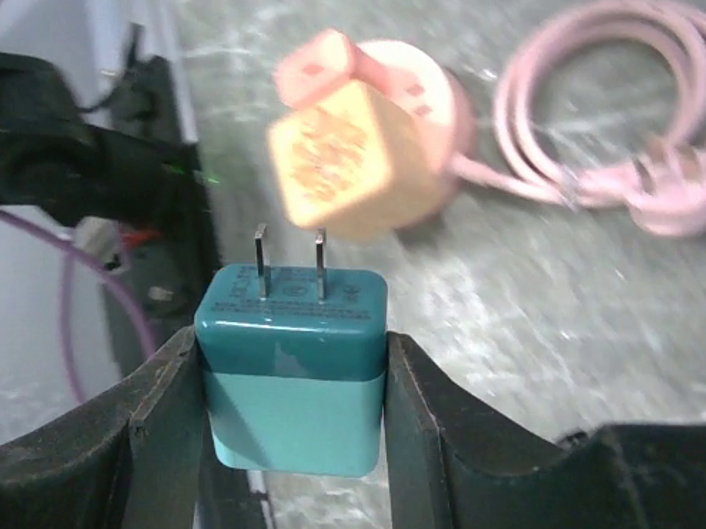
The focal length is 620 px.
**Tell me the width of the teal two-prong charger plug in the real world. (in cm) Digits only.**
3.8

